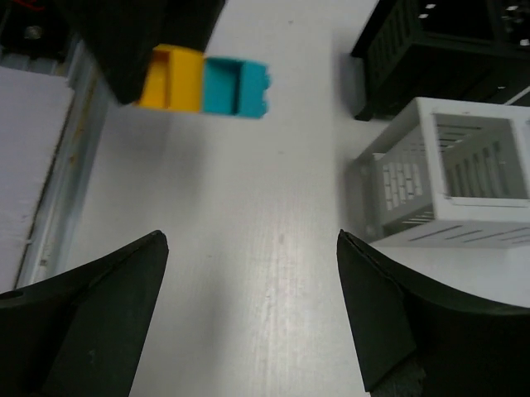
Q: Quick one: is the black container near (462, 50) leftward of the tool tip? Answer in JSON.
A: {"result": false}
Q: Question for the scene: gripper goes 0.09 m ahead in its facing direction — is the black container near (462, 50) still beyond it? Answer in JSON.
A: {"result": true}
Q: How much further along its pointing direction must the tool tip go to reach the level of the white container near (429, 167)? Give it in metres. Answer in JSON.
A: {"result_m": 0.102}
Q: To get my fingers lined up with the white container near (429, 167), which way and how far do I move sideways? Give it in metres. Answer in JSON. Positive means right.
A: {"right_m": 0.135}
